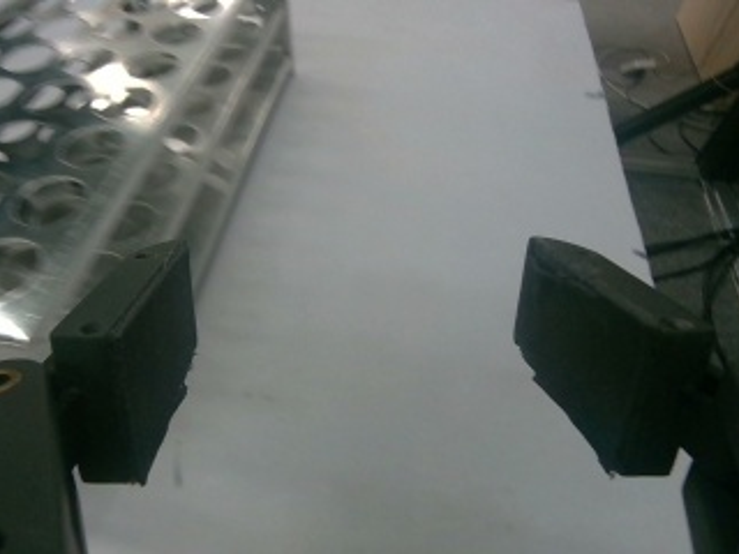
camera-to-surface at (576, 520) distance: 6.0 inches
camera depth of the surface at (229, 201): 8.6 inches
sensor-to-surface at (710, 47) distance: 61.4 inches
